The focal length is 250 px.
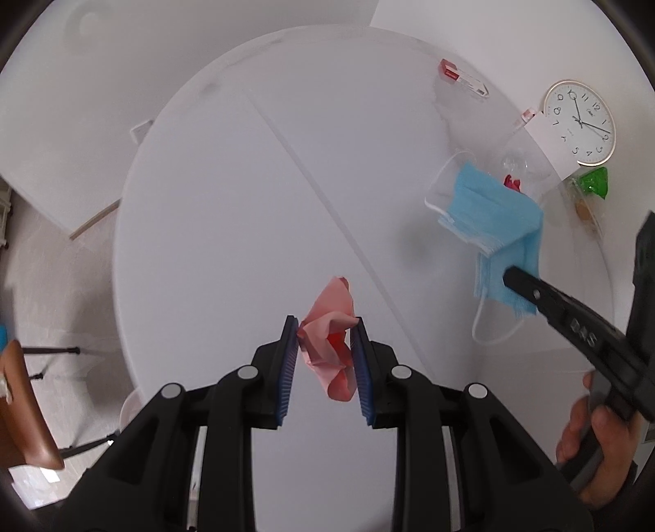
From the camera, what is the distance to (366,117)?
0.304 m

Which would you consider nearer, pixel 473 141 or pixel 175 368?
pixel 175 368

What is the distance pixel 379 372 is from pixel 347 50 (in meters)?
0.558

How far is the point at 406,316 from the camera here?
9.11 inches

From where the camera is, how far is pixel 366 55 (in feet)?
1.234

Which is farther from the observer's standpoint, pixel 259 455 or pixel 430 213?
pixel 430 213

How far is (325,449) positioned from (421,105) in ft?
1.648

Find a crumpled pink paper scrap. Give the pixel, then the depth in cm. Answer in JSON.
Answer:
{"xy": [330, 327], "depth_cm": 11.4}

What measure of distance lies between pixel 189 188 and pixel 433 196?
0.921 feet

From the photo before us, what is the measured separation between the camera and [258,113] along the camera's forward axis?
10.67 inches

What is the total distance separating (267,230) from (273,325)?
0.087 meters

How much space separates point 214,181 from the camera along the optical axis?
9.16 inches

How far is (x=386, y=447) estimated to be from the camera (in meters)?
0.190

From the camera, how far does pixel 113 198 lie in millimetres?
874

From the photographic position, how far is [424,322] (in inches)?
9.19

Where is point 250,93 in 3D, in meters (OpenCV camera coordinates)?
(-0.101, -0.243, 0.281)

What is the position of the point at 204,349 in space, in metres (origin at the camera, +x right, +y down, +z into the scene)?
(-0.099, 0.070, 0.187)

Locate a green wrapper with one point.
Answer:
[592, 184]

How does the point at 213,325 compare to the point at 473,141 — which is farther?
the point at 473,141
